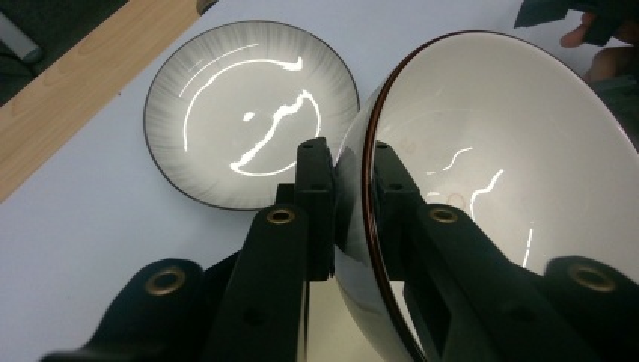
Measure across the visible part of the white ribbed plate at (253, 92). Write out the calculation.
Physical size ≈ 18.0 cm
Edge pixels: (163, 174), (327, 46)
Apparent size = √((327 - 163)² + (174 - 46)²) = 208 px
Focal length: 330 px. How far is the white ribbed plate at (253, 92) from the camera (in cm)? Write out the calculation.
Depth = focal length × physical size / apparent size = 330 × 18.0 / 208 = 28.6 cm
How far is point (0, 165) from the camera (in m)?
0.31
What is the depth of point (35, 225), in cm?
27.4
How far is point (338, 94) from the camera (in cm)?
29.3
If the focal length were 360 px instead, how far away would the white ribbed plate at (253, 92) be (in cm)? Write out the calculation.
Depth = focal length × physical size / apparent size = 360 × 18.0 / 208 = 31.2 cm
